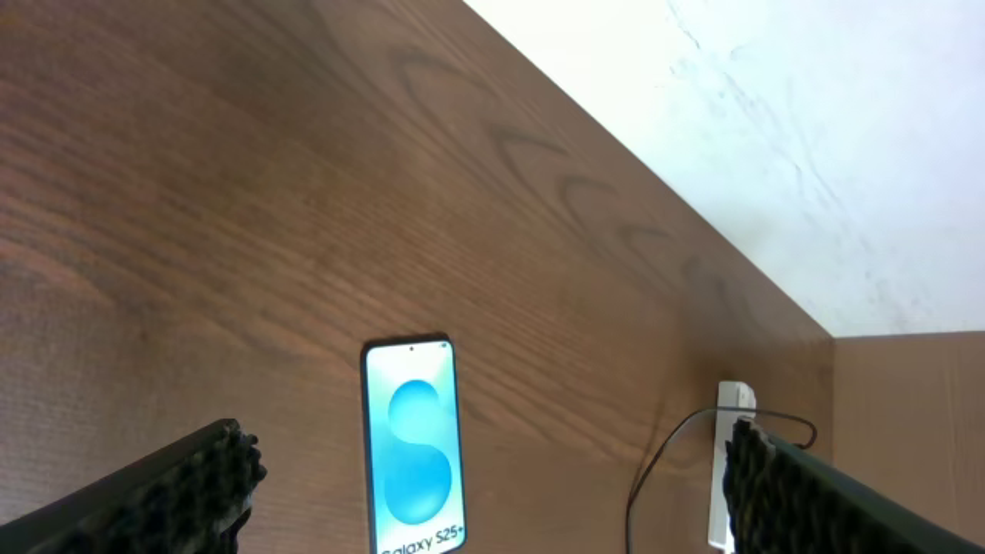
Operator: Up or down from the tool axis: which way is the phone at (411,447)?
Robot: down
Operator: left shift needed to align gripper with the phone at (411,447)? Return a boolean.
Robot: true
